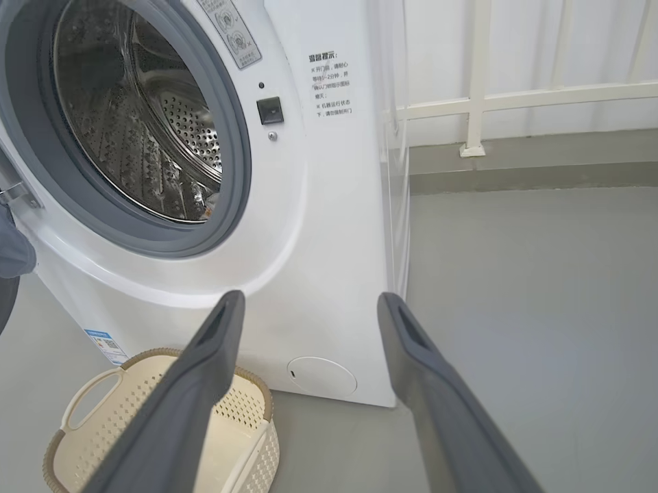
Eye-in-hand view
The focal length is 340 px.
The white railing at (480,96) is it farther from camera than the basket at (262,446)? Yes.
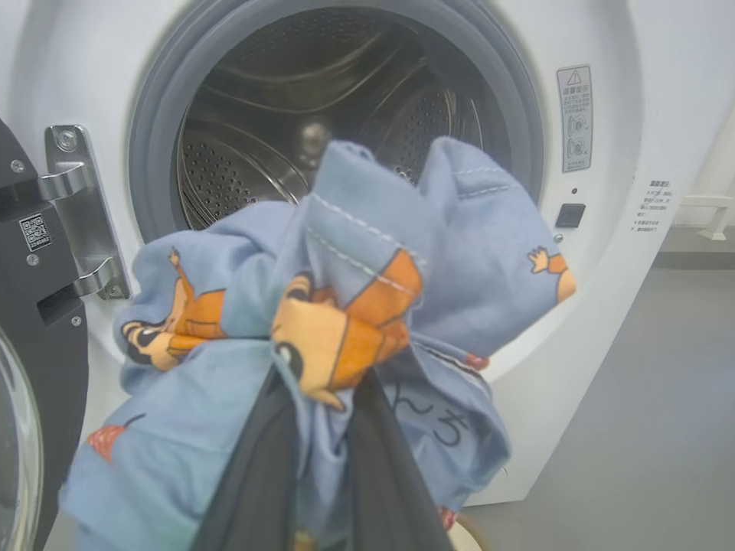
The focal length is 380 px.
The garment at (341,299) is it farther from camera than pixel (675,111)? No.
